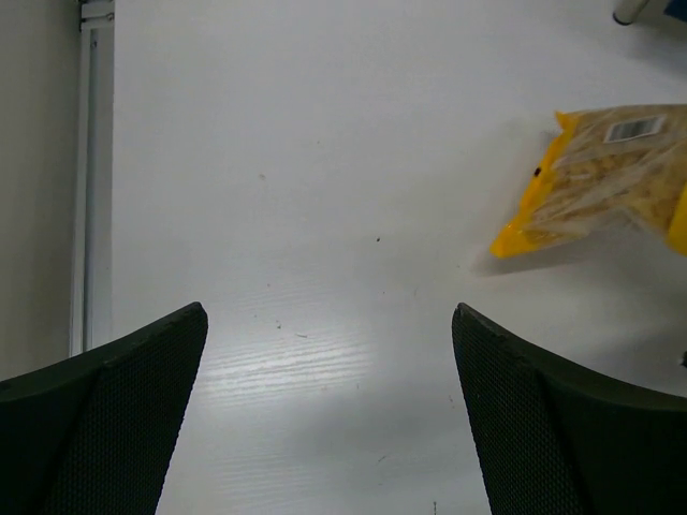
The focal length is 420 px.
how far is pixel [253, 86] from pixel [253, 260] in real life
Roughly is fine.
20 centimetres

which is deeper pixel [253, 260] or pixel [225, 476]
pixel [253, 260]

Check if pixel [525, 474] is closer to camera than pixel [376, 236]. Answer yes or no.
yes

